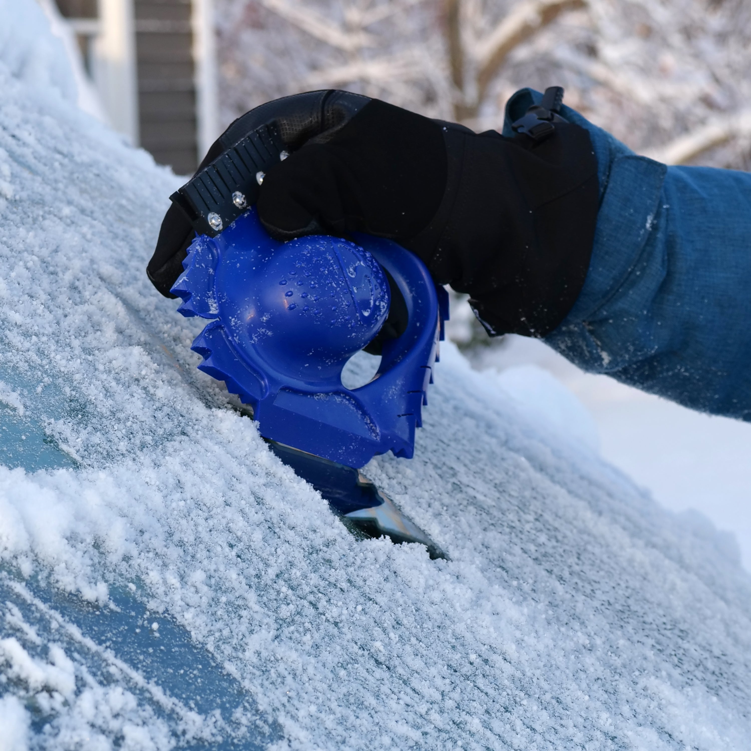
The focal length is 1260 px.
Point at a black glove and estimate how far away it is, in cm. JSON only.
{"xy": [427, 199], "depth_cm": 68.1}
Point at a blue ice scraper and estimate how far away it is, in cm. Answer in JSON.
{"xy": [313, 348], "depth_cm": 63.6}
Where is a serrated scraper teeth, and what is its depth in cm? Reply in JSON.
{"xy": [198, 280], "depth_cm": 62.0}
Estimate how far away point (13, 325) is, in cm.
61.1
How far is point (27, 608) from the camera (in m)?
0.491
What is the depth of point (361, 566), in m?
0.598
